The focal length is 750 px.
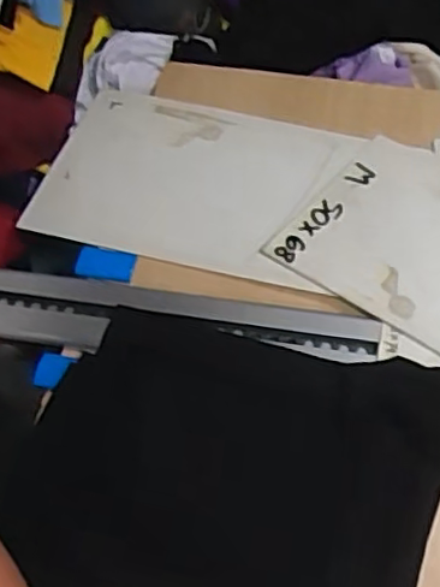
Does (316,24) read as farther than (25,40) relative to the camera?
Yes

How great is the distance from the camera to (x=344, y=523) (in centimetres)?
70.7

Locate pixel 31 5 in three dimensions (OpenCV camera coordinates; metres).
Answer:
(-0.246, -0.377, 1.012)

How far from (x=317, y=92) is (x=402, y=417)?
520 mm

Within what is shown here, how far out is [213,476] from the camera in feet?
2.43

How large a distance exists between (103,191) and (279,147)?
0.23 m

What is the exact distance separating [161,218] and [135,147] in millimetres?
126

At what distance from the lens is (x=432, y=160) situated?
0.97m

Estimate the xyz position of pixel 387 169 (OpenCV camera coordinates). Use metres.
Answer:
(0.216, -0.160, 0.956)

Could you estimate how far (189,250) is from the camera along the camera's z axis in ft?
2.96

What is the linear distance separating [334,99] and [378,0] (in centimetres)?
35.9

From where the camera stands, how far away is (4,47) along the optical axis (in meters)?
1.00

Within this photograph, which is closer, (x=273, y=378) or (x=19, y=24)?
(x=273, y=378)

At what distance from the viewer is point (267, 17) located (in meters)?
1.34

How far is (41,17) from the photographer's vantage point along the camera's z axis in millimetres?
1033

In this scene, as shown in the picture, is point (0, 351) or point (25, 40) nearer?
point (0, 351)

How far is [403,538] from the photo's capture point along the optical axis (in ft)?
2.26

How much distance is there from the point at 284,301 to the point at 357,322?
0.09 meters

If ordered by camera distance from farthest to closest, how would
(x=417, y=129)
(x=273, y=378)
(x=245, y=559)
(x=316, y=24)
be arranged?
1. (x=316, y=24)
2. (x=417, y=129)
3. (x=273, y=378)
4. (x=245, y=559)

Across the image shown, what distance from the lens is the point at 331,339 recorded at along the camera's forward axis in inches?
31.88

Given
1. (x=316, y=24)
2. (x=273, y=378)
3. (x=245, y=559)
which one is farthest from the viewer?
(x=316, y=24)

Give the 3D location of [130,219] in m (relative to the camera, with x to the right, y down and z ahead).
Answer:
(-0.110, -0.091, 0.936)

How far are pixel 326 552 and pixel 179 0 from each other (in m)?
0.89
